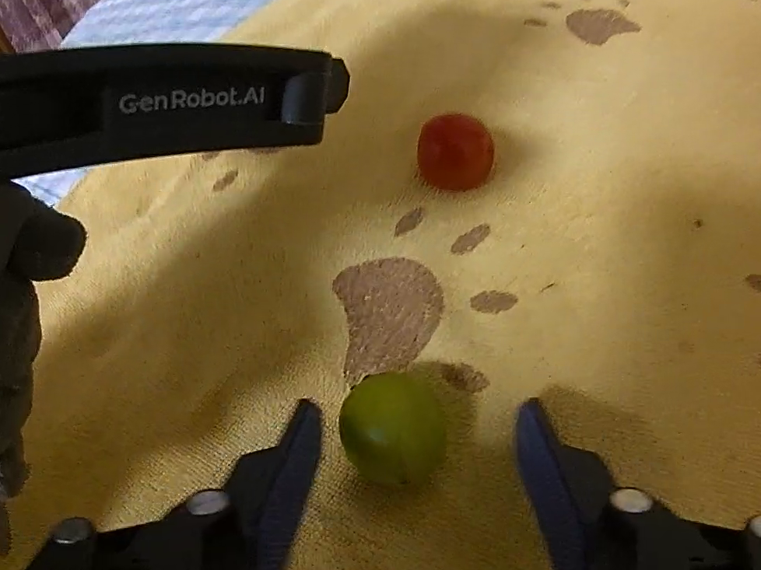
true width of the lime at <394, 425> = 2.7 centimetres
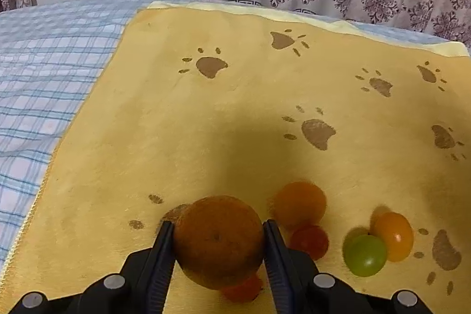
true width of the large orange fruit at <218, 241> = 3.5 centimetres
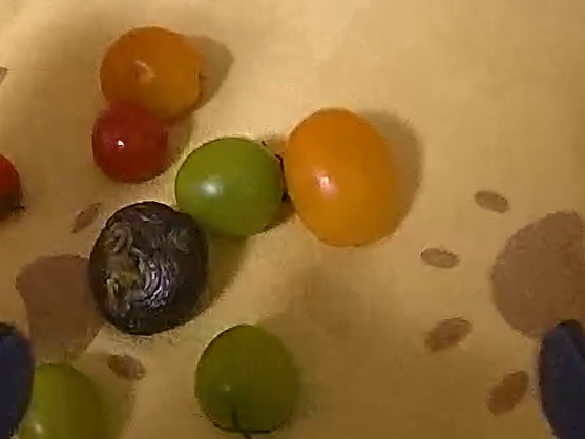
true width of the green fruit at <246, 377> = 3.0 centimetres
